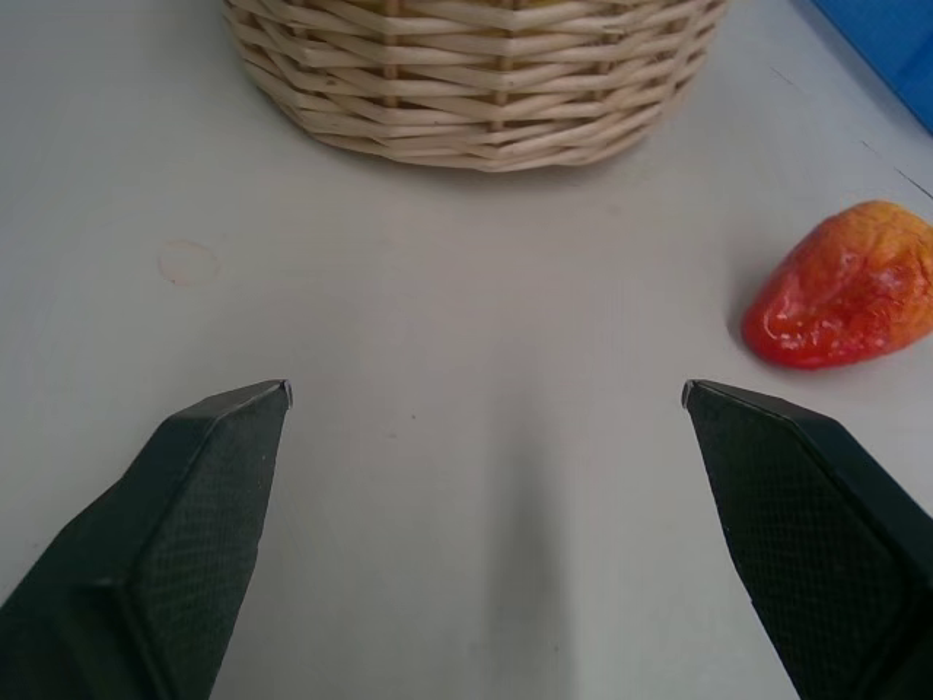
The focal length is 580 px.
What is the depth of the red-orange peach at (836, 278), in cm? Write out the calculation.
True size ~ 5.2 cm
Endpoints: (836, 215), (836, 366)
Apparent size = 366 - 215 = 151 px
Depth = focal length * true size / apparent size = 580 * 5.2 / 151 = 20.0 cm
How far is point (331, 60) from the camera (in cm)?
18.4
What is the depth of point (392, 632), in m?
0.13
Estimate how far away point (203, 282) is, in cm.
17.9
